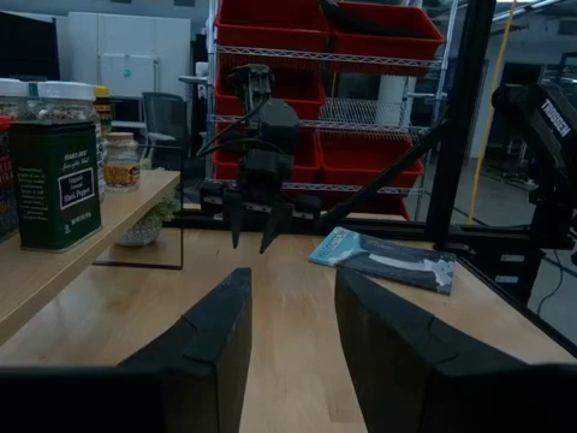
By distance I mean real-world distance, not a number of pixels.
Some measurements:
| spatial distance the spot at pixel (393, 389) to the spot at pixel (189, 356) | 0.038m |
| the spot at pixel (393, 389) z distance from camera | 0.072m |
| the spot at pixel (131, 199) depth (from camera) | 0.375m |
| the spot at pixel (160, 39) camera distance | 4.413m |
| viewer distance to the spot at pixel (189, 356) | 0.060m |
| farther one between the spot at pixel (61, 318) and the spot at pixel (517, 267) | the spot at pixel (517, 267) |
